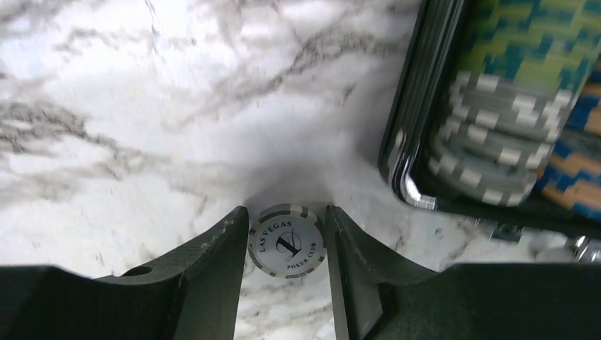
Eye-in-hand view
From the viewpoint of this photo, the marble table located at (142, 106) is 134mm away.
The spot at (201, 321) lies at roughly 80mm from the camera.
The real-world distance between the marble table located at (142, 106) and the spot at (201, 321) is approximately 97mm.
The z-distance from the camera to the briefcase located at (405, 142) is 107mm.
